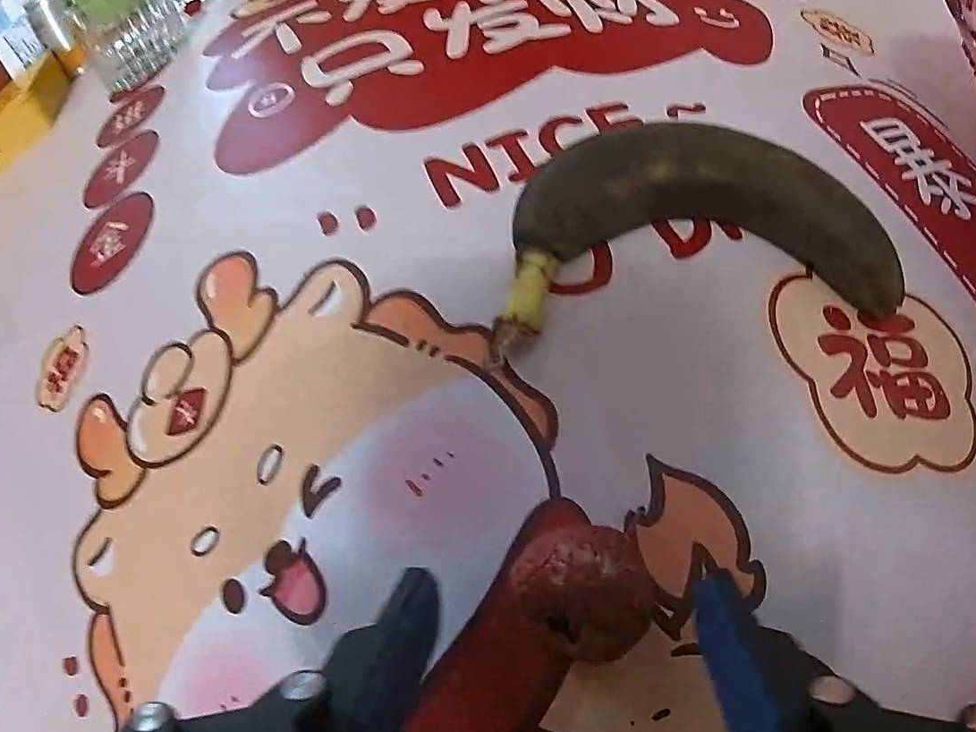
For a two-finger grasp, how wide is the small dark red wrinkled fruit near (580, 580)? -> 3.2 cm
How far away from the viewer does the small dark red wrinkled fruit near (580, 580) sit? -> 11.1 cm
